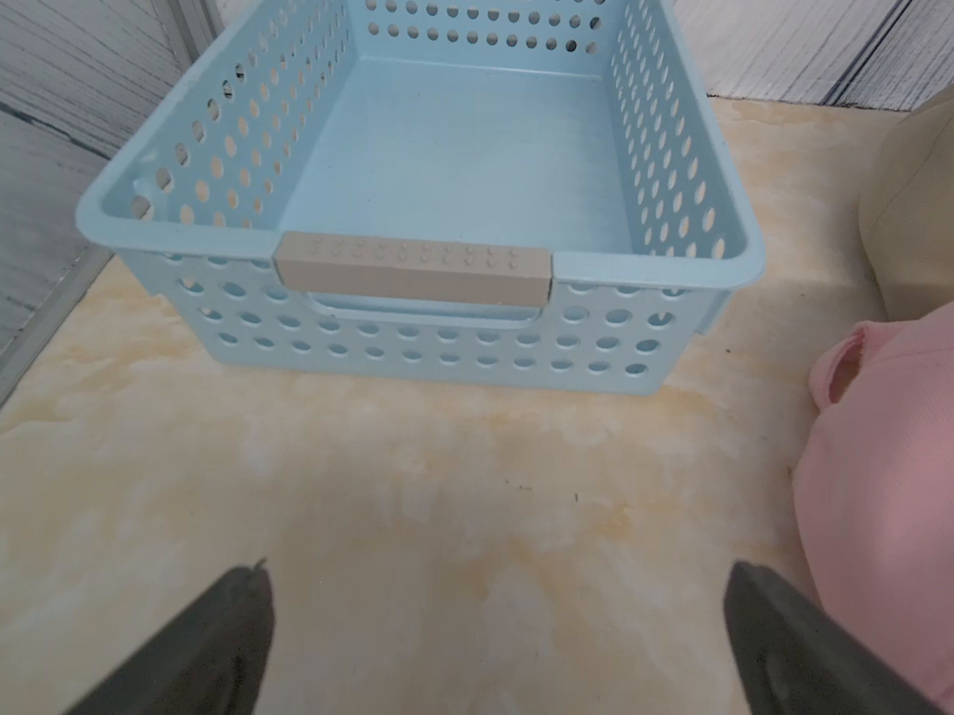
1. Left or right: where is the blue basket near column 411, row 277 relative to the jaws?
left
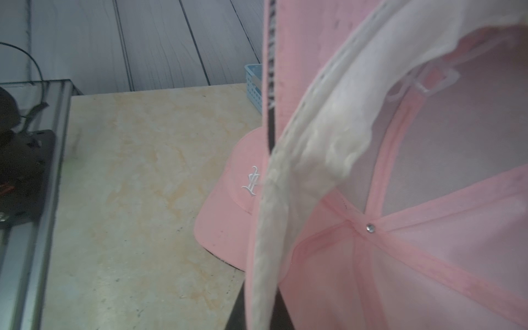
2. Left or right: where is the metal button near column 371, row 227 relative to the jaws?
right
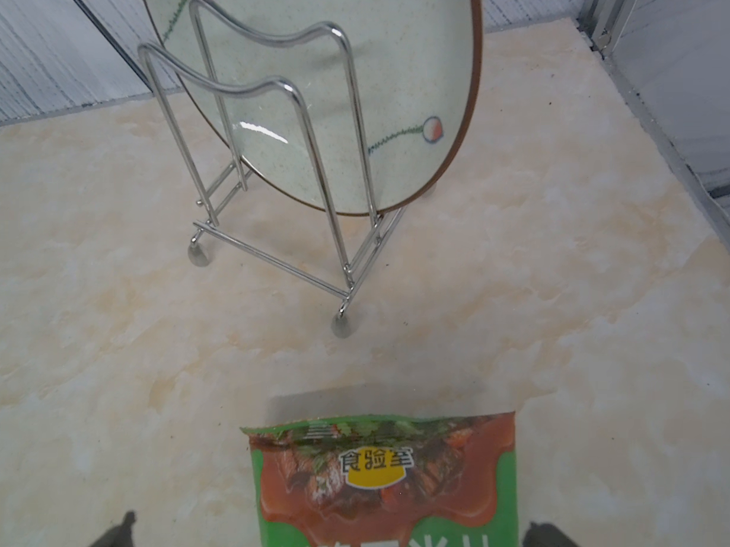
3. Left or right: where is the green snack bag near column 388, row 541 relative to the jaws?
right
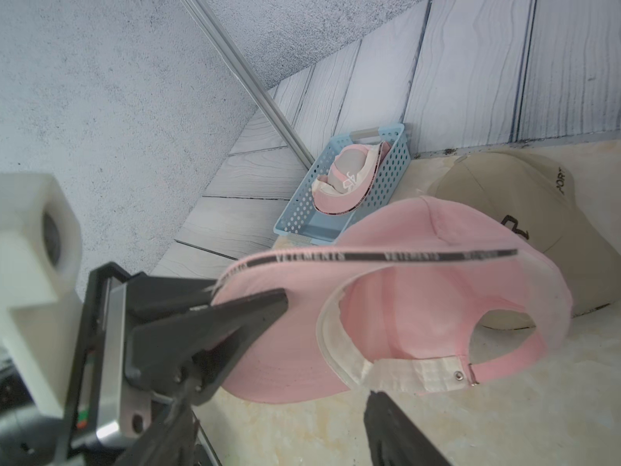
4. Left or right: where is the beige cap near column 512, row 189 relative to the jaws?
right
